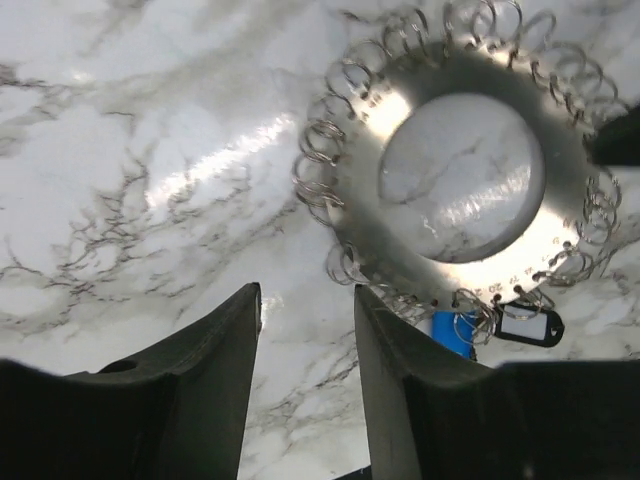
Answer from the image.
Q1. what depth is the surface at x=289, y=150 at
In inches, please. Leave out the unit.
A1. 8.1

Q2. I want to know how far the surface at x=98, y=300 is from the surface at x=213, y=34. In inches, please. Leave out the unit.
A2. 6.3

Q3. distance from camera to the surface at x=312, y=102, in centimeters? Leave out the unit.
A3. 19.9

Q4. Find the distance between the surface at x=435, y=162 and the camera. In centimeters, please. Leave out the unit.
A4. 20.5

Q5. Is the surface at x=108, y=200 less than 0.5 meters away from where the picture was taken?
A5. Yep.

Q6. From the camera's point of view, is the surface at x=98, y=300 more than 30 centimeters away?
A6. Nope.

